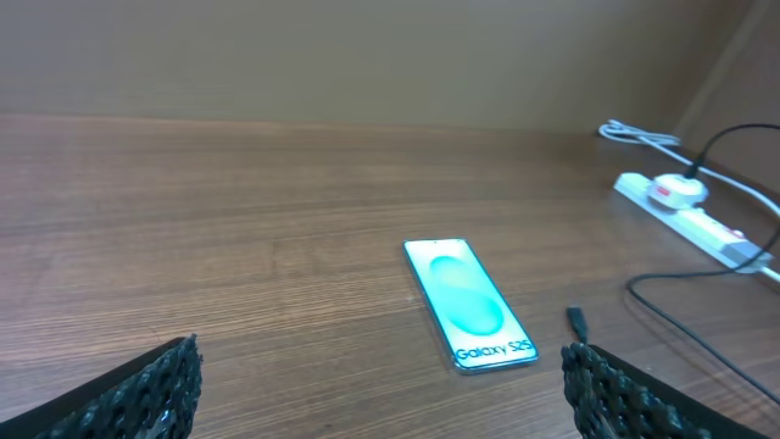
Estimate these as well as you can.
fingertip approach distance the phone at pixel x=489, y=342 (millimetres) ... 160
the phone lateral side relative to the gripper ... right
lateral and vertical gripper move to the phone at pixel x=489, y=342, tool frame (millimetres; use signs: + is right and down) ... 76, 144
